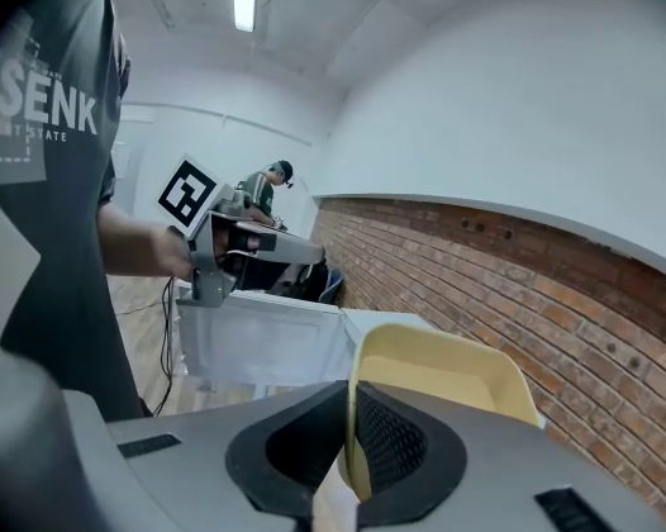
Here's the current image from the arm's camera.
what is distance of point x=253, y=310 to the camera 38.2 cm
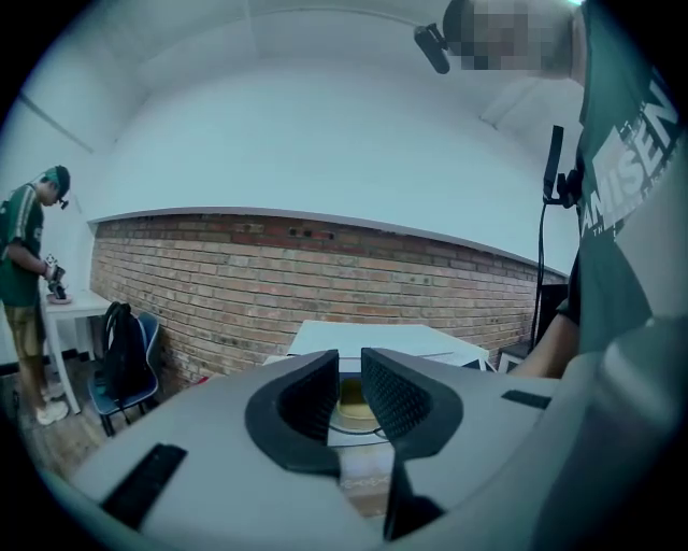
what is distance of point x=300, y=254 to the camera 78.2 cm
